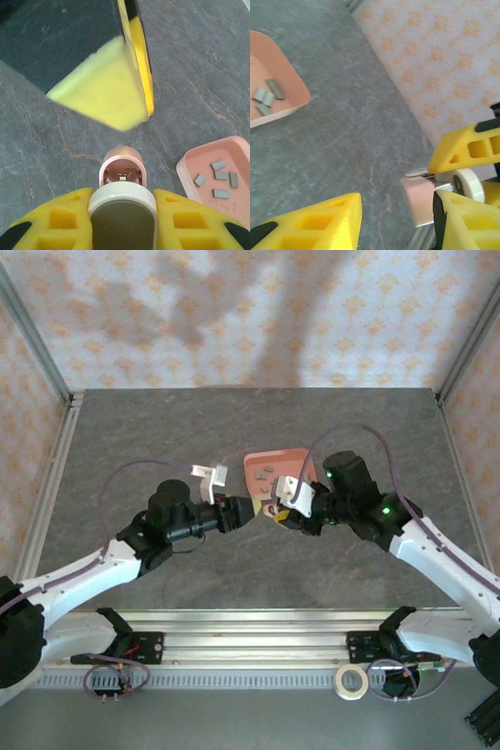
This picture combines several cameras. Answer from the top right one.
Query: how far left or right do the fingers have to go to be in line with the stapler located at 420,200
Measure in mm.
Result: 12 millimeters to the right
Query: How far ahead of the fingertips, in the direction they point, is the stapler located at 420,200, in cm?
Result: about 1.2 centimeters
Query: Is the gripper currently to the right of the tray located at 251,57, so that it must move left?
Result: yes
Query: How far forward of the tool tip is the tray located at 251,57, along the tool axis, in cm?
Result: about 26.6 centimeters
